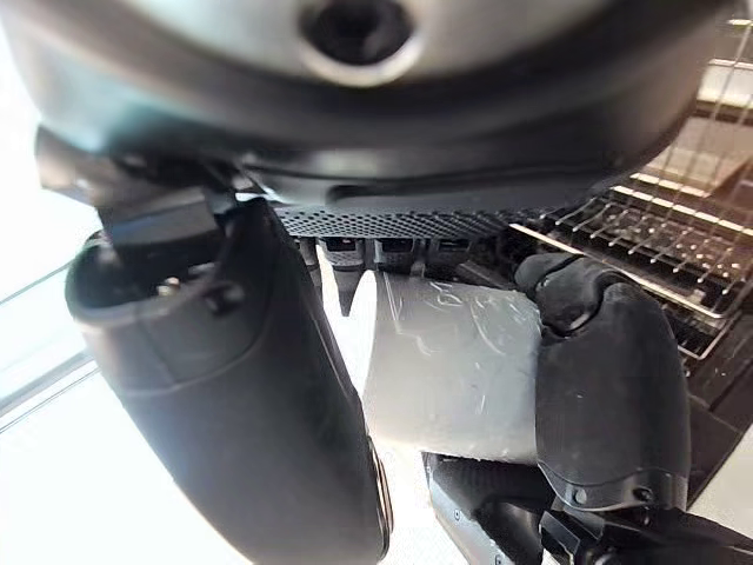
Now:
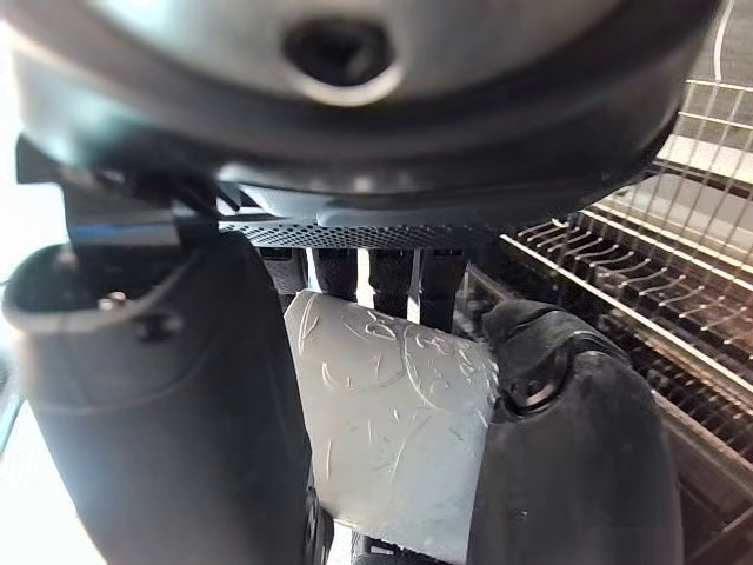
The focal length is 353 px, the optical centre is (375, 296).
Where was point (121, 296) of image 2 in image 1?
moved
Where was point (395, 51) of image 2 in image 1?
moved
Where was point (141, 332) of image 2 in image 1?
moved
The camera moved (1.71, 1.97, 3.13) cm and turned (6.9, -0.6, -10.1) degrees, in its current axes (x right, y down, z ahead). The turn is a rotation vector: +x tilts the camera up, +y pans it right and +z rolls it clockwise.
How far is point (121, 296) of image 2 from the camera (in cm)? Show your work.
In image 1: it moved, so can't triangulate
Depth: about 5.0 cm
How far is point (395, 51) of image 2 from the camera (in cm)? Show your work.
In image 1: it moved, so can't triangulate
Depth: about 4.2 cm
